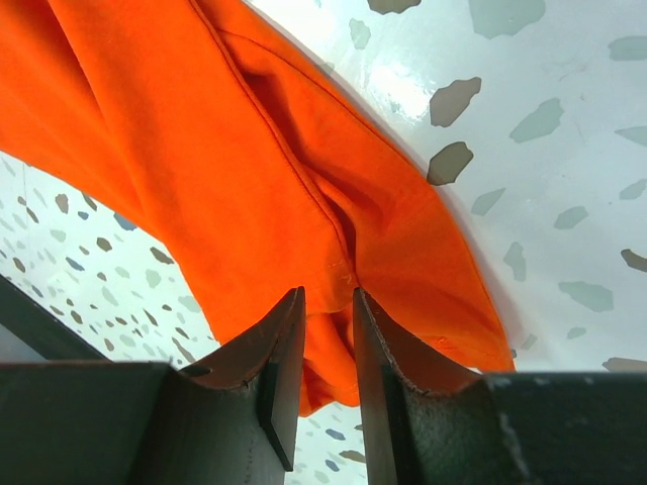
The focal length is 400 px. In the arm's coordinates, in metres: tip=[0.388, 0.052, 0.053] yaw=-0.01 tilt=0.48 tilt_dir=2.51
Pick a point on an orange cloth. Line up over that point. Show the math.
Orange cloth: pixel (176, 110)
Where the gripper would land: (349, 263)
Gap right in the picture ≈ -0.076 m
Gap up in the picture ≈ 0.054 m
Picture right, in the arm's axes = (cos(yaw), sin(yaw)) = (cos(-0.01), sin(-0.01)) = (1.000, -0.010)
Picture up, in the arm's axes = (-sin(yaw), cos(yaw)) = (0.010, 1.000)
Move = gap right × picture right + gap up × picture up = -0.076 × (1.000, -0.010) + 0.054 × (0.010, 1.000) = (-0.075, 0.055) m
Target = tip + move = (0.388, 0.052) + (-0.075, 0.055) = (0.313, 0.107) m
Length of the move = √((-0.075)² + 0.055²) = 0.093 m
Already lined up (within 0.02 m)? 0.093 ≥ 0.02, so no
